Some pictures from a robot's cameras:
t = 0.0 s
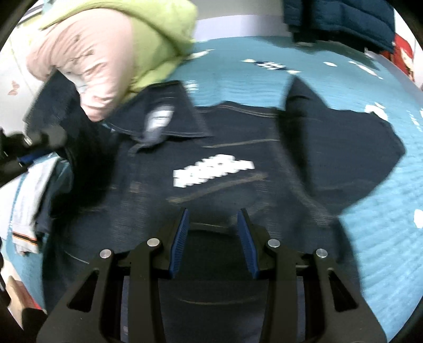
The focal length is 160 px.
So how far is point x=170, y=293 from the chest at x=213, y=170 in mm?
around 150 millimetres
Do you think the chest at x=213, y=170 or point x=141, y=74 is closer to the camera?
the chest at x=213, y=170
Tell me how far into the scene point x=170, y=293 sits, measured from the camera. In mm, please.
around 127 millimetres
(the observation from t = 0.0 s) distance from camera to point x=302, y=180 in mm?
around 160 millimetres
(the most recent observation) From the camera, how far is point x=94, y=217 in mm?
around 189 millimetres
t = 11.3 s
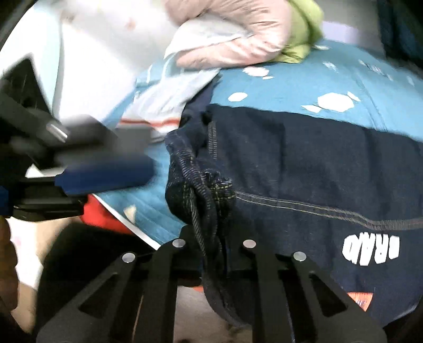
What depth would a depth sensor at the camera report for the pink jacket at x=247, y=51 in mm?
around 411 millimetres
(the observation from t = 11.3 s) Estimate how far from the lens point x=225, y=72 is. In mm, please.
around 464 millimetres
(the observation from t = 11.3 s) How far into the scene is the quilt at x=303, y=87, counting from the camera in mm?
around 293 millimetres
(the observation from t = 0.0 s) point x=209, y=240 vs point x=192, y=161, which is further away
point x=192, y=161
